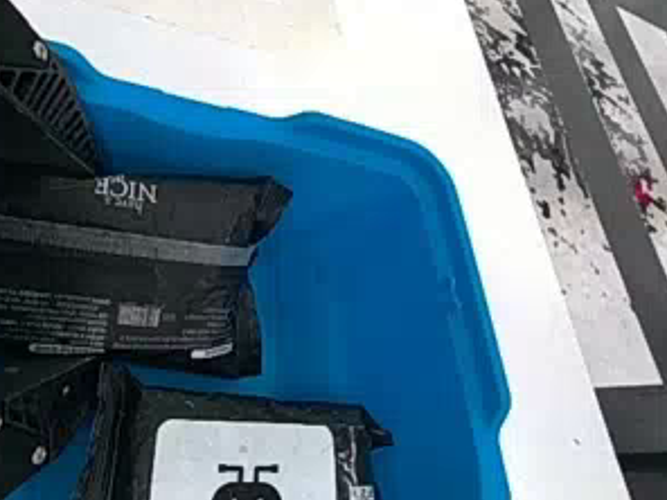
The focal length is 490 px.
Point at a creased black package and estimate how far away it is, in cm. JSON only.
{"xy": [197, 456], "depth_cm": 16.5}
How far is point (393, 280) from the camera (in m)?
0.224
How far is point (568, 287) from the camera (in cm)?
164.9
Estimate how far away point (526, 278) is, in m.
0.337
